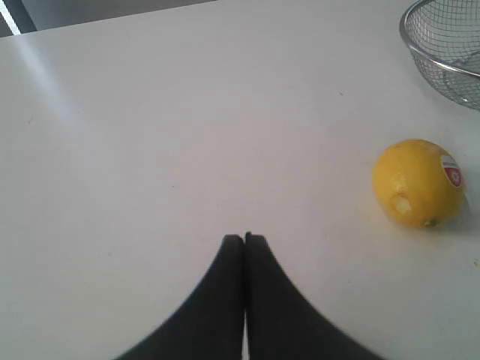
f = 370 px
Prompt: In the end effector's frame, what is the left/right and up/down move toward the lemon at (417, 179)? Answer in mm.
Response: 112 mm to the right; 21 mm down

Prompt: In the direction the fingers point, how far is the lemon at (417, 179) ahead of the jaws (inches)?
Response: Roughly 4.6 in

